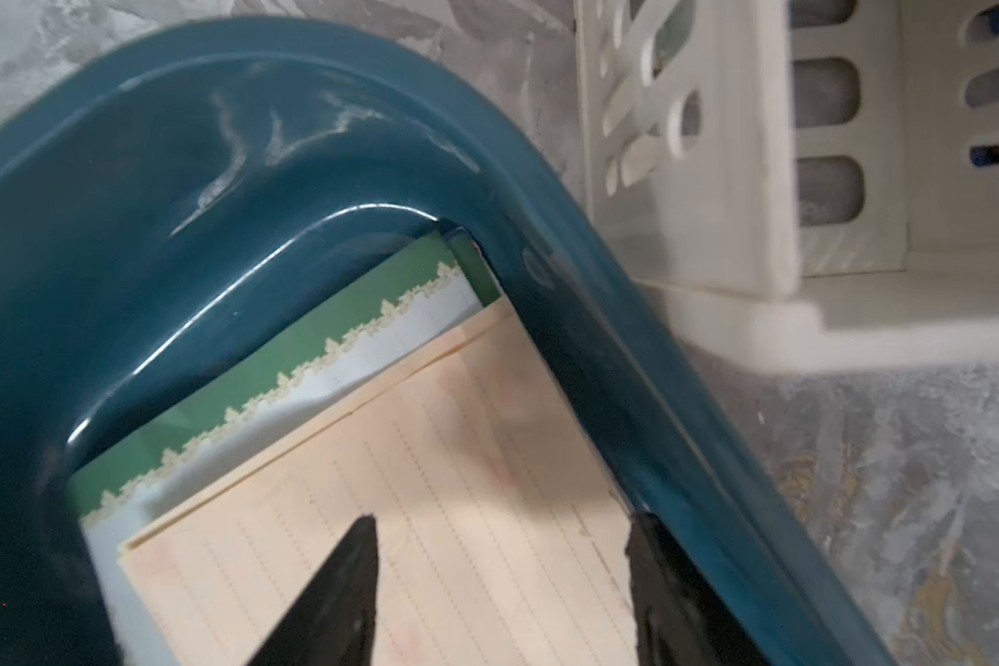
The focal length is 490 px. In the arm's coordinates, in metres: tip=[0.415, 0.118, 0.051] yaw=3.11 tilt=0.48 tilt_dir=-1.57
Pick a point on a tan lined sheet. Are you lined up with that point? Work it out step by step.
Tan lined sheet: pixel (453, 449)
Going straight down, the gripper lands at: (514, 495)
Offset right in the image ≈ -0.014 m
Offset up in the image ≈ 0.010 m
Image right, in the arm's axes = (cos(yaw), sin(yaw)) = (cos(3.11), sin(3.11)) = (-1.000, 0.032)
Image up, in the arm's axes = (-sin(yaw), cos(yaw)) = (-0.032, -1.000)
Move = offset right × image right + offset up × image up = -0.014 × (-1.000, 0.032) + 0.010 × (-0.032, -1.000) = (0.014, -0.010) m
New position = tip + move = (0.415, 0.118) + (0.014, -0.010) = (0.429, 0.108) m
Length of the move = √(0.014² + (-0.010)²) = 0.017 m
Lined up (within 0.02 m)? 0.017 < 0.02, so yes
